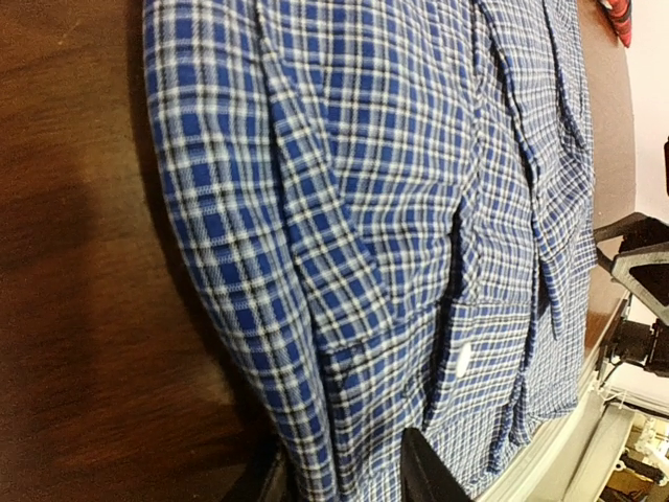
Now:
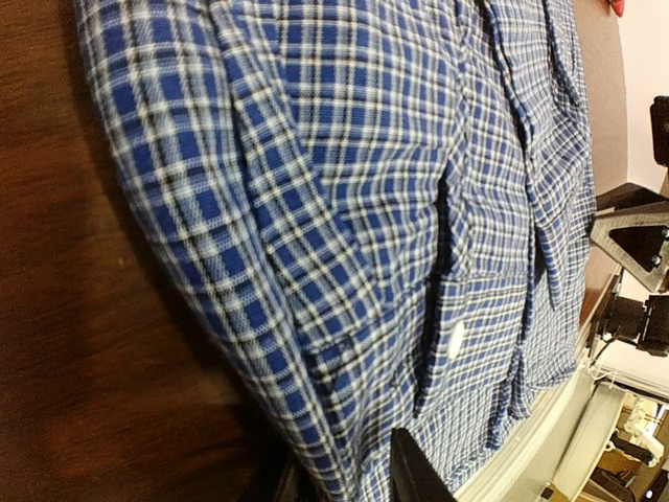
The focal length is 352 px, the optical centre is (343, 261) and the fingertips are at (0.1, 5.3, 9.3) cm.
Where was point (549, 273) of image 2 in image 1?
[552, 304]
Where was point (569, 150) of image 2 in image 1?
[573, 189]
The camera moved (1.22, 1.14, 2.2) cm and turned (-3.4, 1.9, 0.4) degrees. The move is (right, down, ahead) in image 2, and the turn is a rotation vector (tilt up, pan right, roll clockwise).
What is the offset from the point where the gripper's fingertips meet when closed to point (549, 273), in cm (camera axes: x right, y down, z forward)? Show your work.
In image 1: (552, 304)
Lens distortion: too large to triangulate
Estimated depth ≈ 15.3 cm
Right of the camera ≈ 10.1 cm
Down from the camera ≈ 0.6 cm
Offset = (right, down, depth) - fingertips = (10.1, 0.6, 15.3) - (0.1, 5.3, 9.3) = (10.0, -4.7, 6.0) cm
Between the fingers? no
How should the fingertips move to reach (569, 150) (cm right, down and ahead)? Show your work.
In image 1: (573, 189)
Lens distortion: too large to triangulate
Estimated depth ≈ 14.7 cm
Right of the camera ≈ 11.4 cm
Down from the camera ≈ -5.6 cm
Offset = (right, down, depth) - fingertips = (11.4, -5.6, 14.7) - (0.1, 5.3, 9.3) = (11.3, -10.9, 5.4) cm
Between the fingers? no
